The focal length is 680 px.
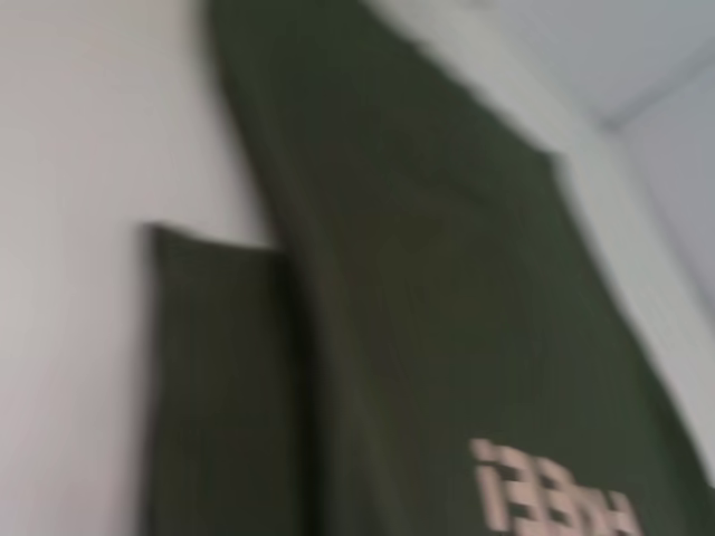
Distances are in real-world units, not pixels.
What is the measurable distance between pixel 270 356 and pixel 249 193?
0.089 m

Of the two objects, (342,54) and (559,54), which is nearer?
(342,54)

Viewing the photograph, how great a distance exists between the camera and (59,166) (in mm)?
256

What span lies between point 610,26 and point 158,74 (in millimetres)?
914

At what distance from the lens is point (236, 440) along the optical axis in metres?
0.248

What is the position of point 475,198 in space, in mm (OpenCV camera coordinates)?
(98, -58, 530)

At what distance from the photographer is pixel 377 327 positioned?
34.2 centimetres

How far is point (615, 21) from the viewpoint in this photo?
1040mm

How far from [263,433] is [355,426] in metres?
0.047

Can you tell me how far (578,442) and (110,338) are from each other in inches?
12.69

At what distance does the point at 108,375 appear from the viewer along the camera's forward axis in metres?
0.226

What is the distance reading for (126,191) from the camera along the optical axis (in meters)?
0.274

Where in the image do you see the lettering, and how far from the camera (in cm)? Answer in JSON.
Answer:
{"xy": [553, 499], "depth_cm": 38.4}

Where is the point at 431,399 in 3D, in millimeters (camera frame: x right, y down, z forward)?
(41, 64, 344)

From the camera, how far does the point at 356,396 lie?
0.300 m

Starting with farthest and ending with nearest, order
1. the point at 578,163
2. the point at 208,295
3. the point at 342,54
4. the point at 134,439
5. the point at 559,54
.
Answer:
the point at 559,54
the point at 578,163
the point at 342,54
the point at 208,295
the point at 134,439

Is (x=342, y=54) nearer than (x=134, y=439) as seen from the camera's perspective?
No

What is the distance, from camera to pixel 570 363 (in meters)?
0.499
